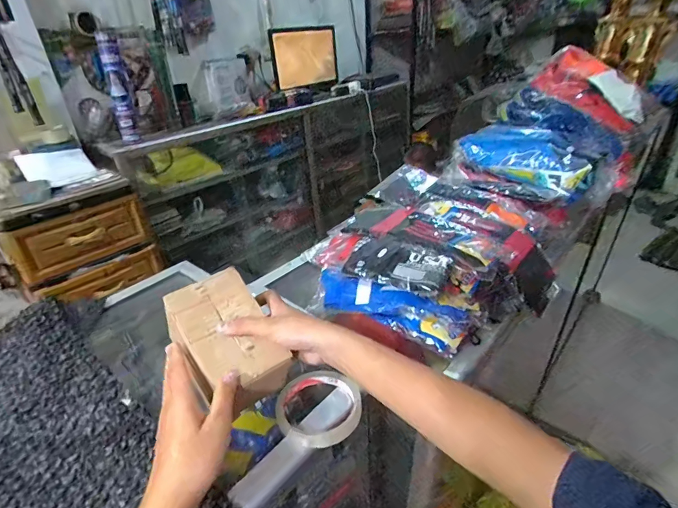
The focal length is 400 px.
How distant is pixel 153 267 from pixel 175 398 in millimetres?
1394

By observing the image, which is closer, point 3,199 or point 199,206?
point 3,199

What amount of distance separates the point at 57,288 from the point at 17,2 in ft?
3.373

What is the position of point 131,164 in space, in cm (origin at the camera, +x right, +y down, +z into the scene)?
(-82.6, -35.5, 158.9)

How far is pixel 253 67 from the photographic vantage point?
2.208 m

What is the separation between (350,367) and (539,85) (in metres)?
1.068

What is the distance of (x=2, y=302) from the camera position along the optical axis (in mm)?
1442

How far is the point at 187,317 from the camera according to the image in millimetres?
416

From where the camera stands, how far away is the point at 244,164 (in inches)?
78.87

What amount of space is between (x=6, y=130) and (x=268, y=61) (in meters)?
1.308

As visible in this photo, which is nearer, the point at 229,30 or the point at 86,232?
the point at 86,232

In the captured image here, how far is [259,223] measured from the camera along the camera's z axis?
2.142m

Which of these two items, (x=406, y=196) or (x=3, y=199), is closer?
(x=406, y=196)

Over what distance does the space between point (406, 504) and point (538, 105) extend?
1.001m

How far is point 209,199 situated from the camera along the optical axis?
1901 mm

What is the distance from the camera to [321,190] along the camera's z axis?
7.583ft

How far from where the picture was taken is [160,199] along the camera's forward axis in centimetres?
174.2

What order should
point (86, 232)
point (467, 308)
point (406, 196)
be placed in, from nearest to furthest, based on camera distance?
point (467, 308) < point (406, 196) < point (86, 232)

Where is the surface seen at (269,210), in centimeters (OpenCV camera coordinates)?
(-37.5, -23.4, 216.7)

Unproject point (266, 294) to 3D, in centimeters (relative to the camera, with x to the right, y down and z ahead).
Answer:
(-8.6, 4.8, 47.5)

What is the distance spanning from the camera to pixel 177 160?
173.4 cm

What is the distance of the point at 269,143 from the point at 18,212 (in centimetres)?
112.7

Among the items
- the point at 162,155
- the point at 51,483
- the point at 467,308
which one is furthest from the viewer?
the point at 162,155
